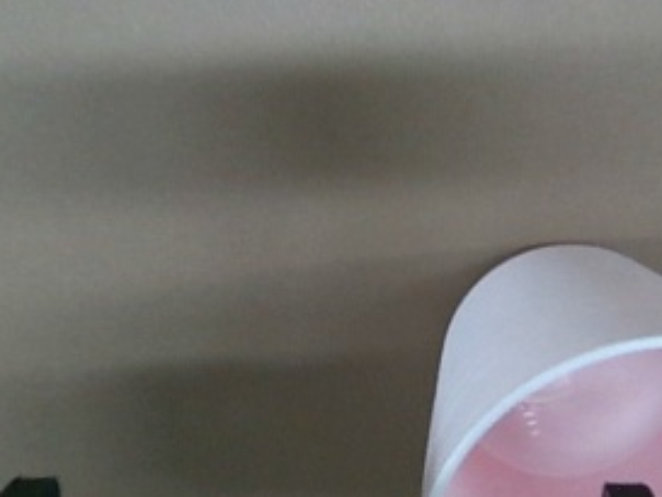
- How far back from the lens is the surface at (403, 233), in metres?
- 0.212 metres
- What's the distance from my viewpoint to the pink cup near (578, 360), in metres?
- 0.136 metres
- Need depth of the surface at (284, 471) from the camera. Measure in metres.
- 0.230 metres
